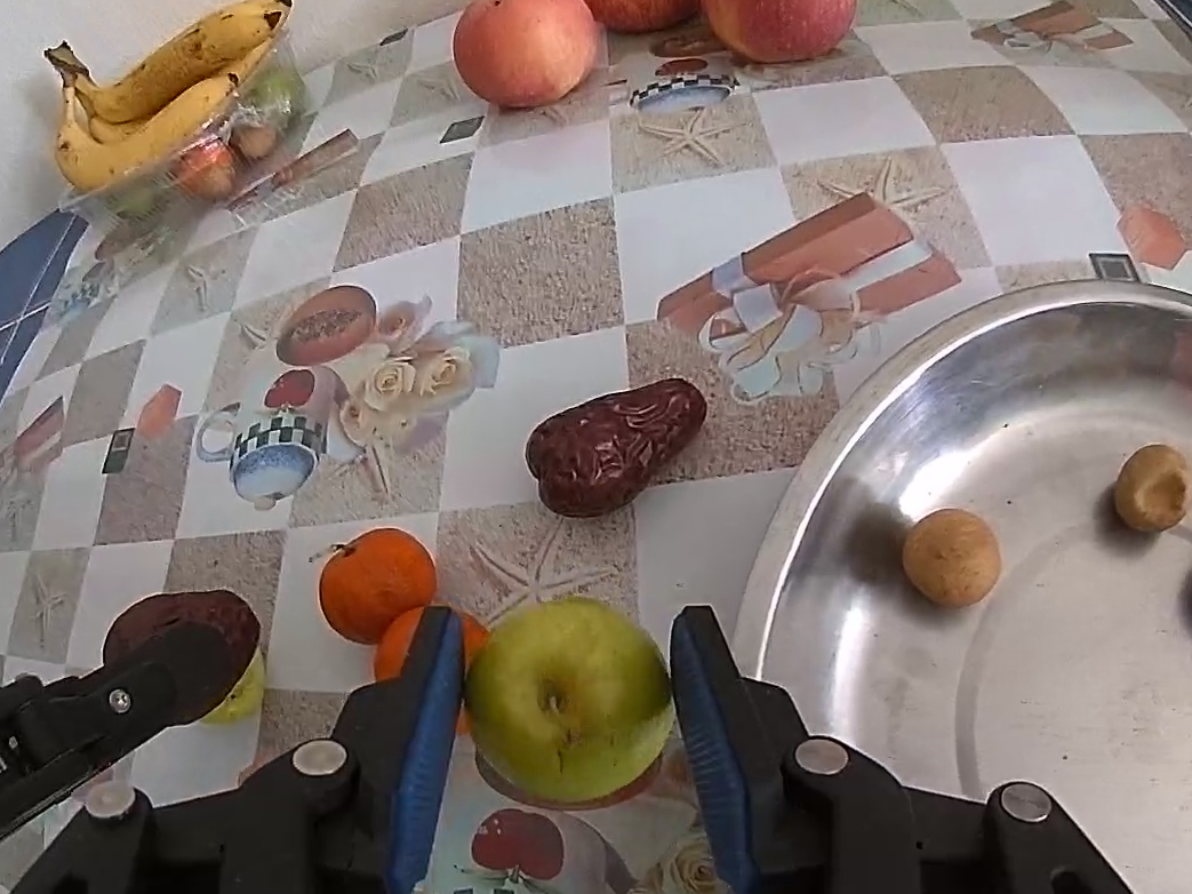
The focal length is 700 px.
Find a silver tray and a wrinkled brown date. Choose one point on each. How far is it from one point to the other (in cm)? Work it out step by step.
Silver tray: at (1100, 679), depth ≈ 14.1 cm
Wrinkled brown date: at (592, 457), depth ≈ 19.2 cm
Gap in the image plane ≈ 15.0 cm
Depth gap = 19.2 - 14.1 = 5.1 cm
Distance = √(gap in the image plane² + depth gap²) = √(15.0² + 5.1²) = 15.8 cm
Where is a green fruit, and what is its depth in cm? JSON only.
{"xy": [566, 685], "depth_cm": 11.2}
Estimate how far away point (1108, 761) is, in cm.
12.9
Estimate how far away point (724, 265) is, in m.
0.237
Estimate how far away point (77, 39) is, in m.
0.403
